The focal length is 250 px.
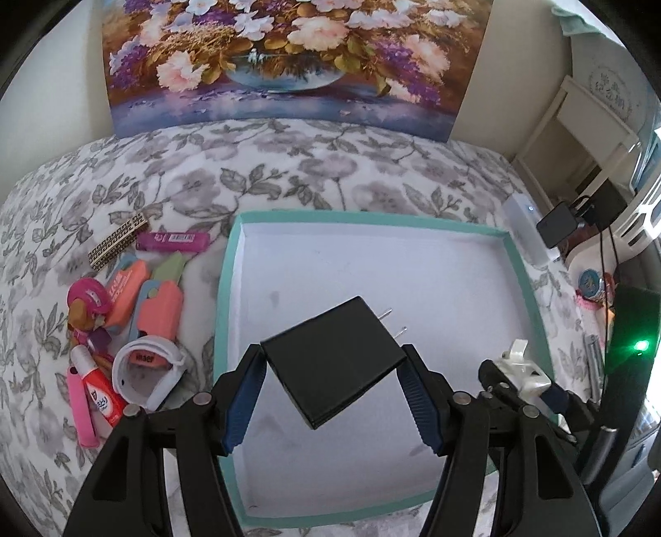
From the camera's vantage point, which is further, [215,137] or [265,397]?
[215,137]

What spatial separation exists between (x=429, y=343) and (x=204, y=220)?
23.9cm

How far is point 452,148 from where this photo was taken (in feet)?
1.204

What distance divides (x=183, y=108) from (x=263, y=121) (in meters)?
0.140

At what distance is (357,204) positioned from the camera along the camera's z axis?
26.0cm

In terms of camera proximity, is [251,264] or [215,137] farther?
[215,137]

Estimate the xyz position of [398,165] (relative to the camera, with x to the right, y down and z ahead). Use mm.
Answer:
(92, -158, 304)

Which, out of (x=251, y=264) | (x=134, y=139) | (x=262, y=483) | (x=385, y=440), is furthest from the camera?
(x=134, y=139)

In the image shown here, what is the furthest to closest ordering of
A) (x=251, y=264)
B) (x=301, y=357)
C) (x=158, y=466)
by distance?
(x=251, y=264) > (x=301, y=357) > (x=158, y=466)

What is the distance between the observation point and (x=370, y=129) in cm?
34.1

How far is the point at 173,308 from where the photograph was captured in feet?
0.556

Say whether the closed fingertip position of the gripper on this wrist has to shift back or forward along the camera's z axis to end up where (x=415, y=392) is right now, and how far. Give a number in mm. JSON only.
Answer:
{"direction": "back", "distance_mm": 39}

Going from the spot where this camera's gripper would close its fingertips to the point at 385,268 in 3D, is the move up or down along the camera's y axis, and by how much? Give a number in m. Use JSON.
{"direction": "up", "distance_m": 0.049}

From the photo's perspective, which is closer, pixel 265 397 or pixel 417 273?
pixel 265 397

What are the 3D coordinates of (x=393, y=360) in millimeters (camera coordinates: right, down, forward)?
(28, 33, 103)

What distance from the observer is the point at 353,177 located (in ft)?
0.912

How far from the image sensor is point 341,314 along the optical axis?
0.378 ft

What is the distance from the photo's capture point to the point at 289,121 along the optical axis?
0.322 metres

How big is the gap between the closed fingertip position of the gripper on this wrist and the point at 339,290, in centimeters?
8.4

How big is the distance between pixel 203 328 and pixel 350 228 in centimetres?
15.2

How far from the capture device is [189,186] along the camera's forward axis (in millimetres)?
242

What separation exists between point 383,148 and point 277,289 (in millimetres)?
261

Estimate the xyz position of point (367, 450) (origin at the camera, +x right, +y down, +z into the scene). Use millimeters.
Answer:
(28, 122, 156)

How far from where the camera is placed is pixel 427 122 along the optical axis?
0.336 meters

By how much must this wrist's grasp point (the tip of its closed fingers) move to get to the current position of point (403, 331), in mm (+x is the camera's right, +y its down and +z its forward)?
(60, 4, 66)

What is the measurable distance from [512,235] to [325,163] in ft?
0.913

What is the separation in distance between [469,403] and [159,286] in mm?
213
